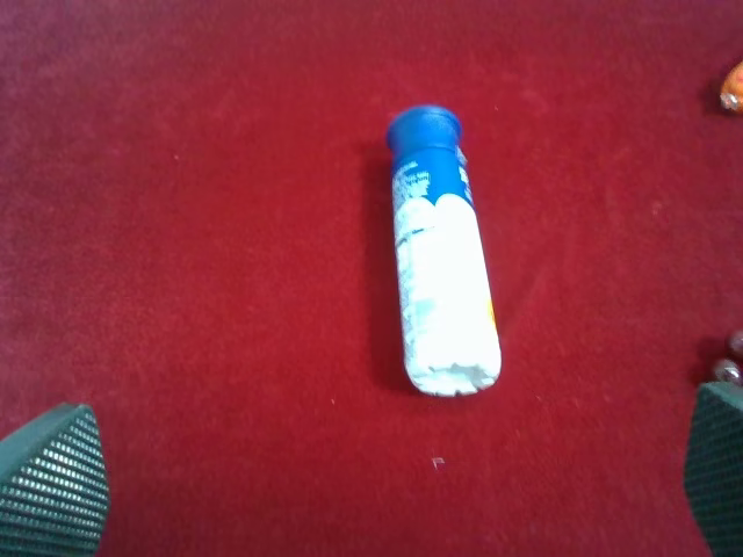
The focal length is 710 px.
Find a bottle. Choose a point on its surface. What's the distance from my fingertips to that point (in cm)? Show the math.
Where the fingertips would meet: at (396, 444), depth ≈ 12.0 cm
Bottle: at (453, 348), depth ≈ 35.6 cm
Ahead = object depth − fingertip depth = 35.6 − 12.0 = 23.6 cm
Right of the fingertips ≈ 3.6 cm
Down from the fingertips ≈ 0.7 cm
Total distance = √(ahead² + right² + down²) = √(23.6² + 3.6² + 0.7²) = 23.9 cm
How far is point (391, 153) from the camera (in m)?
0.48
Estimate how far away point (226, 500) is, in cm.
36.6
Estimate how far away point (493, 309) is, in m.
0.42
